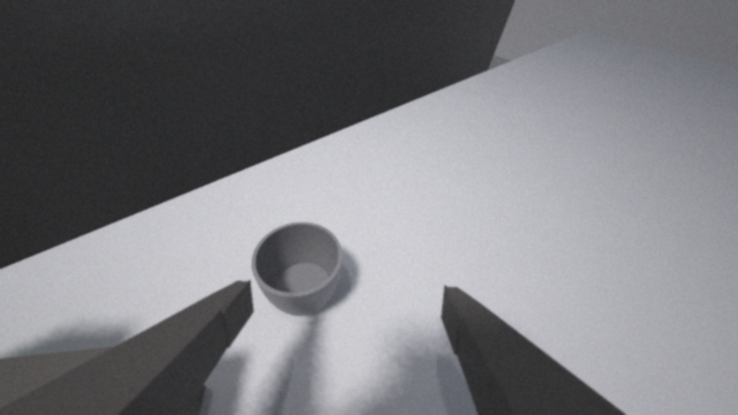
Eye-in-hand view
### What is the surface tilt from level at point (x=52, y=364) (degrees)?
0°

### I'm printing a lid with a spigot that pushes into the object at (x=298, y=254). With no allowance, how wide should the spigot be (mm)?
52 millimeters

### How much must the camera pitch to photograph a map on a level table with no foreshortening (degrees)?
45°

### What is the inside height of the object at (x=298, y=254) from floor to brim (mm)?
42 millimeters

